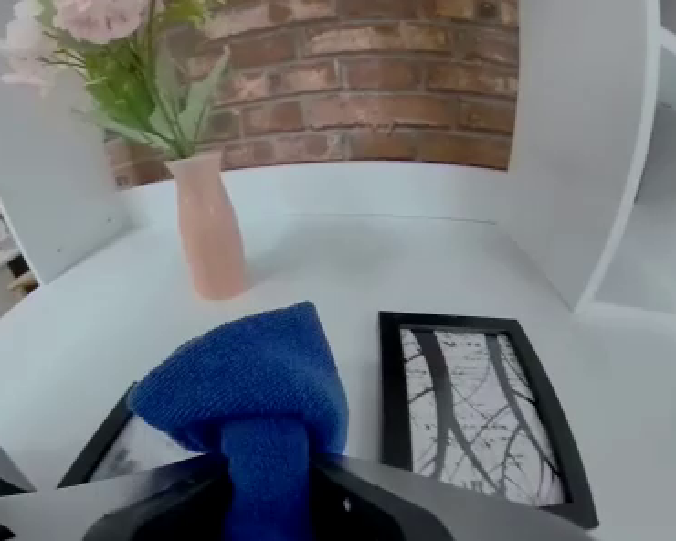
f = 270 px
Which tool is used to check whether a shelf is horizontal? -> A spirit level
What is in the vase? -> Pale pink flowers with green leaves are in the vase.
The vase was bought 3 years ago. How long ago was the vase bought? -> 3 years ago
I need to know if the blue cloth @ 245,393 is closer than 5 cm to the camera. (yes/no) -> No.
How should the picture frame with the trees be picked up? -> Grip it gently by its edges and avoid pressing on the front of the picture.
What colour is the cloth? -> The cloth is blue.
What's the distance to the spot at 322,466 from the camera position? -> 7.6 cm.
